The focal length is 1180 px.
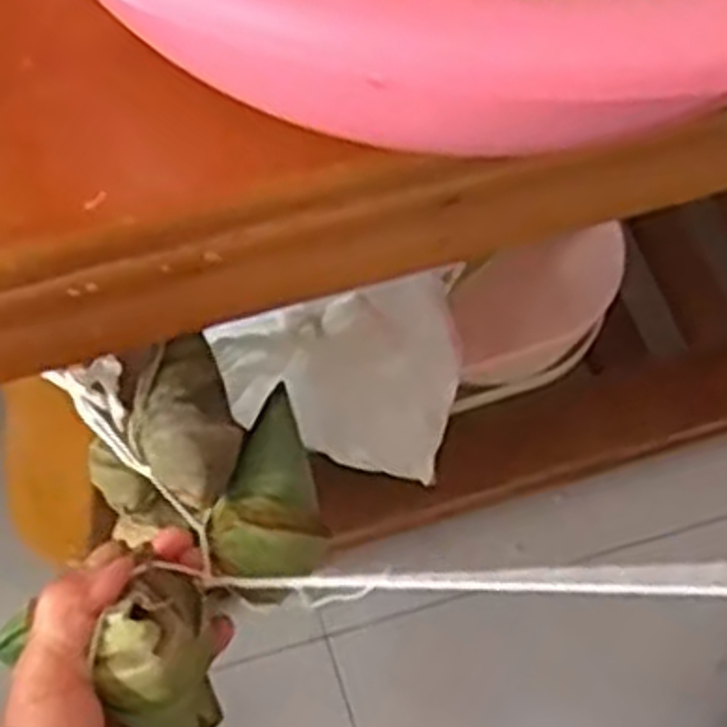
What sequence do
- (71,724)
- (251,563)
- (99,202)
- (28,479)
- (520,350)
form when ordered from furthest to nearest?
(520,350) > (28,479) > (251,563) > (71,724) > (99,202)

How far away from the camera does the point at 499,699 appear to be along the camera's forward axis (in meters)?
0.684

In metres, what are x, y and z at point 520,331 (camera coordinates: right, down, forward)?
(0.086, -0.017, 0.658)

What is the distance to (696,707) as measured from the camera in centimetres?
74.2

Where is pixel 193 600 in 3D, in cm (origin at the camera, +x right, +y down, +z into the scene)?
(-6.0, 8.4, 40.9)

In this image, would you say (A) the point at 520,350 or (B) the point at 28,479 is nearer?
(B) the point at 28,479

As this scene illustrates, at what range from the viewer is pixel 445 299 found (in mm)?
643

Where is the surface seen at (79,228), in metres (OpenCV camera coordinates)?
(-0.081, -0.038, 0.335)

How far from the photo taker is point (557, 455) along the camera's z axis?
69.0cm

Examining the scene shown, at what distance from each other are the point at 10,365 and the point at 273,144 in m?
0.105

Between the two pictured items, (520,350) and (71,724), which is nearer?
(71,724)

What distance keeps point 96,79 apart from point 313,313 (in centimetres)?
25.9

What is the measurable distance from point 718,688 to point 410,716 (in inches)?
7.98

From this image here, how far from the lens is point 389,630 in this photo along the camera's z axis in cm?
69.9

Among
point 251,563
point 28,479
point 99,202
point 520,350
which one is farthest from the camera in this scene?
point 520,350

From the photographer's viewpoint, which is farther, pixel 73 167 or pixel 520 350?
pixel 520 350

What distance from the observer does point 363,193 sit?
35.4 cm

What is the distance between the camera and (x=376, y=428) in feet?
2.068

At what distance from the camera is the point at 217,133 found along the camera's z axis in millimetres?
338

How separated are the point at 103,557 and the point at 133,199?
129mm

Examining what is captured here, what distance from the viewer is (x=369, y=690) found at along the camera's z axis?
0.696 m

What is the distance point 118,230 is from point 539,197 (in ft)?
0.432

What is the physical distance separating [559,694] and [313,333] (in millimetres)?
271
